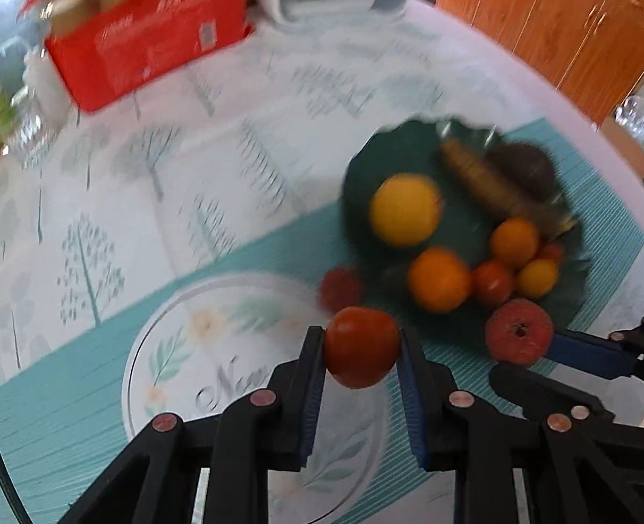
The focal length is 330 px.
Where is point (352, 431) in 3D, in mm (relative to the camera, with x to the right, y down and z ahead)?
(19, 119, 207)

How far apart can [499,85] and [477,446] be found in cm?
50.2

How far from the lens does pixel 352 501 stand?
0.184 m

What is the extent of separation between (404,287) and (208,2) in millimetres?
436

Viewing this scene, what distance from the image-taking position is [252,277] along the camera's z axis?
25.6 centimetres

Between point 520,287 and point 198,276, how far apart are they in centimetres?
26.5

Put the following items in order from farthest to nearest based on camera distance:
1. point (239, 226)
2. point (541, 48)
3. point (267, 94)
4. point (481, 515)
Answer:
1. point (541, 48)
2. point (267, 94)
3. point (239, 226)
4. point (481, 515)

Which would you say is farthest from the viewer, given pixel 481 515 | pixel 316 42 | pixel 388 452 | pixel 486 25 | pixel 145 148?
pixel 486 25

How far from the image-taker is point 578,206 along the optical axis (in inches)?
11.49

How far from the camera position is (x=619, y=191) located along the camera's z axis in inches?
12.08

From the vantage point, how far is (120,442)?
194 millimetres

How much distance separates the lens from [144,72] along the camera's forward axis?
356 mm

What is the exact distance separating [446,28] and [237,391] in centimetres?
64.8

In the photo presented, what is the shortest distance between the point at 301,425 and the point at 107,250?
0.281 m

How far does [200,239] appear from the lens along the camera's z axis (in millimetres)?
271

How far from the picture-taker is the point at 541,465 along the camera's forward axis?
0.054 m

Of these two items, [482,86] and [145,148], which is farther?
[482,86]

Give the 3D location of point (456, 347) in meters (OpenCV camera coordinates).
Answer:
(0.091, 0.059, 0.204)

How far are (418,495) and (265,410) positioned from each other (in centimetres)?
18.7

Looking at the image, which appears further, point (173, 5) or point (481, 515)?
point (173, 5)

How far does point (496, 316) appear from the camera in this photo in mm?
132

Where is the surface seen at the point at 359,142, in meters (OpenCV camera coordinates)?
(0.037, -0.123, 0.319)
